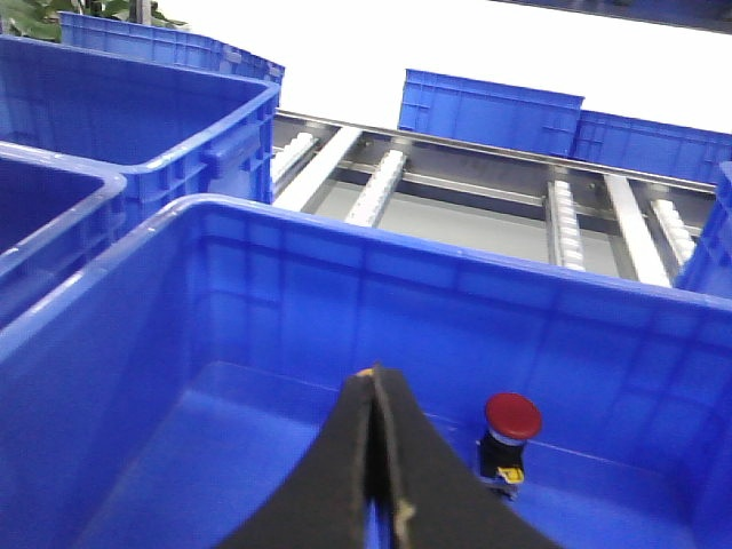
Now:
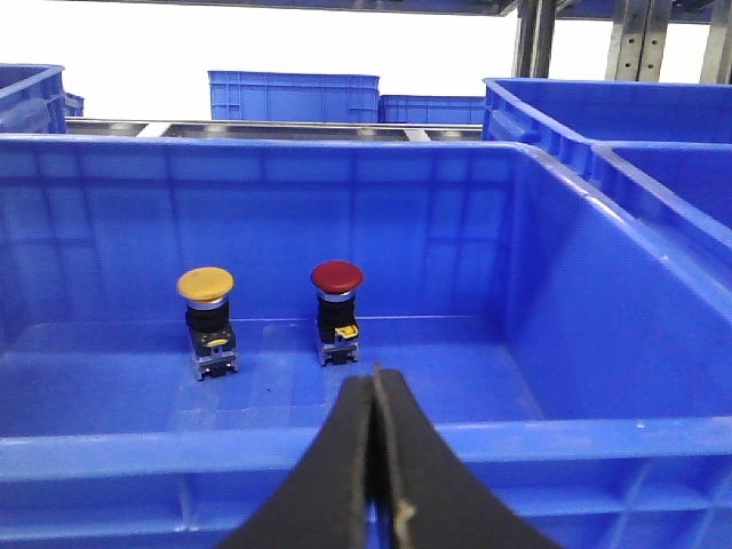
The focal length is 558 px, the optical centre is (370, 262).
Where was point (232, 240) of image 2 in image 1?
[409, 335]
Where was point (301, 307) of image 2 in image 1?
[464, 413]
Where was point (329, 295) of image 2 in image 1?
[500, 436]
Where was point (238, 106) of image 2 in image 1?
[427, 109]
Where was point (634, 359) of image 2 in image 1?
out of view
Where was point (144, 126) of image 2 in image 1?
[337, 129]
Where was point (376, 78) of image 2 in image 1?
[581, 98]
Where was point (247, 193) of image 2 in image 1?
[435, 298]
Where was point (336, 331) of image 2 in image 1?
[499, 470]
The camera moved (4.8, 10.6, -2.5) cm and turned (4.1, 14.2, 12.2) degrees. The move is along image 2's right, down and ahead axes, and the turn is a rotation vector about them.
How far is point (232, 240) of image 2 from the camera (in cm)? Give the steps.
Match in image 1: (409, 335)
Lens distortion: small
With the camera's turn undone = (409, 335) rotated by (-4.1, -14.2, -12.2) degrees = (290, 382)
Disparity in y = 382 - 240 = 142 px
Pixels from centre = 382 - 262 = 120 px
Depth = (focal length * move down - pixels from centre * move ahead) / disparity = (558 * 10.6 - 120 * (-2.5)) / 142 = (5914.8 - (-300)) / 142 = 6214.8 / 142 = 43.8 cm
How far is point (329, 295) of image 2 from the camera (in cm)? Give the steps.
Match in image 1: (500, 436)
Lens distortion: small
With the camera's turn undone = (500, 436) rotated by (-4.1, -14.2, -12.2) degrees = (399, 457)
Disparity in y = 457 - 295 = 162 px
Pixels from centre = 457 - 262 = 195 px
Depth = (focal length * move down - pixels from centre * move ahead) / disparity = (558 * 10.6 - 195 * (-2.5)) / 162 = (5914.8 - (-487.5)) / 162 = 6402.3 / 162 = 39.5 cm
